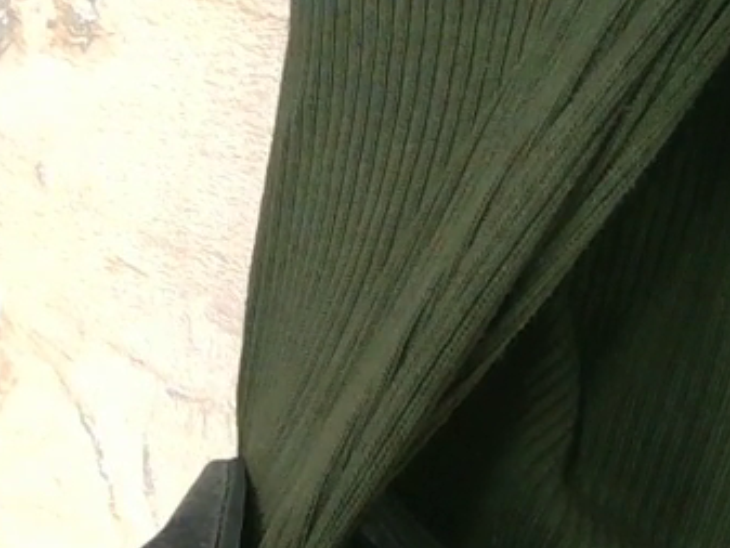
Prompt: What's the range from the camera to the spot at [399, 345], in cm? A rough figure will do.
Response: ~10 centimeters.

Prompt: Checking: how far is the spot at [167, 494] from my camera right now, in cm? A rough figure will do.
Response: ~17 centimeters.

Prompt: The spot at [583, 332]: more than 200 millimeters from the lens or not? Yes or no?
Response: No.

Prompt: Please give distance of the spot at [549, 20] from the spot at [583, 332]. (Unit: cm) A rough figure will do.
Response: ~4 centimeters.

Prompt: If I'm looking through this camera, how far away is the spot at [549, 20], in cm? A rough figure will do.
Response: ~11 centimeters.

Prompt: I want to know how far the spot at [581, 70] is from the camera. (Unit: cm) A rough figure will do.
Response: ~10 centimeters.

